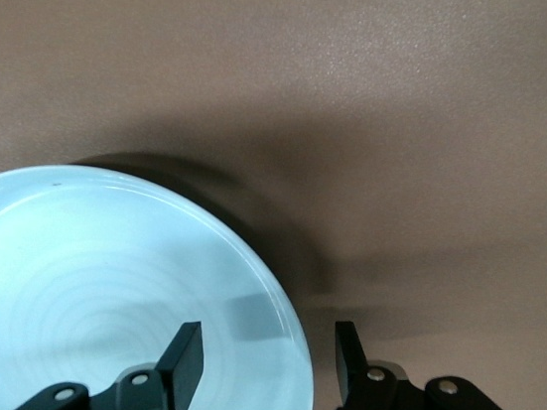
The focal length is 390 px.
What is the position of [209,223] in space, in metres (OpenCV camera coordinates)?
(-0.025, 0.007, 0.155)

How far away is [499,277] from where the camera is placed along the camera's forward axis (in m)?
0.155

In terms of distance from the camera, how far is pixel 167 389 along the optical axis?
121 millimetres

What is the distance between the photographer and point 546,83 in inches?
5.25

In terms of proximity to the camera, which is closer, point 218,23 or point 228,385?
point 218,23

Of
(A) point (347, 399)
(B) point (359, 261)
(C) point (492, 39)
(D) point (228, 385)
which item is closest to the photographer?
(A) point (347, 399)

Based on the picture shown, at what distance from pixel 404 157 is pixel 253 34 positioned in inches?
2.89

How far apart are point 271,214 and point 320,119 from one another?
0.043m

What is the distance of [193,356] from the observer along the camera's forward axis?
0.482 ft

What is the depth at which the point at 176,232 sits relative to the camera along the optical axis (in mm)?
162

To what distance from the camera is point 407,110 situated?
0.142 metres

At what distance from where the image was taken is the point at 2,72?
0.155 metres

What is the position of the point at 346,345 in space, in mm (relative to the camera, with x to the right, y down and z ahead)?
(26, 50, 135)

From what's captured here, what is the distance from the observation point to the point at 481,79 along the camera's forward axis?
13.6cm

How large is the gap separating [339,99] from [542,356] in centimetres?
14.3

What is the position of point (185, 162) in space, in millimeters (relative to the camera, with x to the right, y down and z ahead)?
(-36, -17, 157)

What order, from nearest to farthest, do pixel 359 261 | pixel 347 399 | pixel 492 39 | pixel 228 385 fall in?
pixel 347 399, pixel 492 39, pixel 359 261, pixel 228 385

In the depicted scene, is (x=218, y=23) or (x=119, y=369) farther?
(x=119, y=369)

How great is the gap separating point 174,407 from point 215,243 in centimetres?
6.2

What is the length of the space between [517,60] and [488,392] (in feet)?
0.470

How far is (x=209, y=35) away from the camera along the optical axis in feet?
0.467

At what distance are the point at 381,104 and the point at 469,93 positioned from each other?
0.106 ft

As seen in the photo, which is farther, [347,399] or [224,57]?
[224,57]
